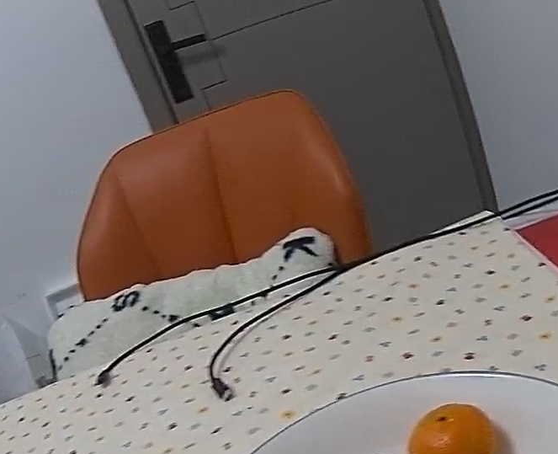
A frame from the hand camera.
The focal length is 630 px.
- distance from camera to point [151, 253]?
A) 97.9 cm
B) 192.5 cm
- A) 97.9 cm
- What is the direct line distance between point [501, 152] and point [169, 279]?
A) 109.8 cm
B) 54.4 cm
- A) 109.8 cm
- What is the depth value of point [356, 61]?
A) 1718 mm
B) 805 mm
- A) 1718 mm
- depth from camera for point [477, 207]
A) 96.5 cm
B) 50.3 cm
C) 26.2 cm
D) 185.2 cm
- D) 185.2 cm
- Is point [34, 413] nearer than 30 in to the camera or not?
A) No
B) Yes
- B) Yes
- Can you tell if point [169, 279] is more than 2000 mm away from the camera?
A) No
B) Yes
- A) No
